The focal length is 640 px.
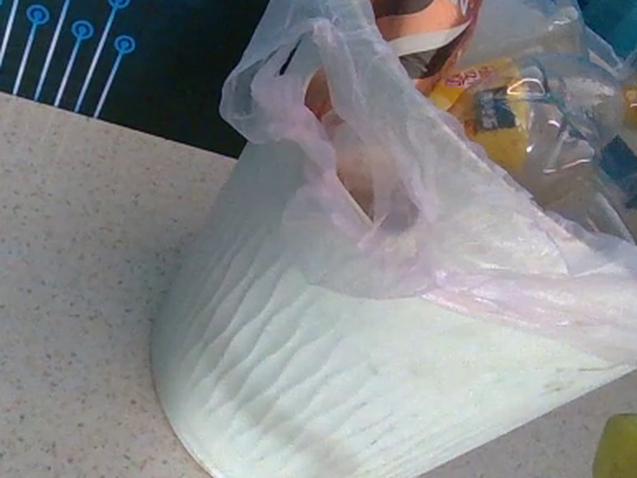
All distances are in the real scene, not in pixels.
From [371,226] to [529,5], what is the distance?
0.744 ft

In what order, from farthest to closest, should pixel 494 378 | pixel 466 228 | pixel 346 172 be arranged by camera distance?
pixel 494 378
pixel 346 172
pixel 466 228

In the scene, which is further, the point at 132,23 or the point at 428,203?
the point at 132,23

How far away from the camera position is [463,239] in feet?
0.74

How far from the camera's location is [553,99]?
1.085 ft

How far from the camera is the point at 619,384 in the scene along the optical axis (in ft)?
2.54

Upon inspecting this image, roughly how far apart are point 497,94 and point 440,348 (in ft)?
0.43

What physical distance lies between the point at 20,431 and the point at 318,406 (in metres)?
0.19

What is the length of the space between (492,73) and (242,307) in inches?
7.06

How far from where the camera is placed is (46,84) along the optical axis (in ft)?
1.79

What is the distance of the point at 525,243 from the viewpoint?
0.22 metres

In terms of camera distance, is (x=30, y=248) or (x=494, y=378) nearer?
(x=494, y=378)

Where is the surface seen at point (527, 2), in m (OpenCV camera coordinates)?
(0.126, -0.144, 0.391)

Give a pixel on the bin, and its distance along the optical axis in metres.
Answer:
(369, 358), 0.301 metres

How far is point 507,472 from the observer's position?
0.59m

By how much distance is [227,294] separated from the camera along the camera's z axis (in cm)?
36.1

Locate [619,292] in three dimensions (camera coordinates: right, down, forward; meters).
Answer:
(0.103, 0.018, 0.228)

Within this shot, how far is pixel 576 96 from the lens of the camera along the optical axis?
33.8 centimetres
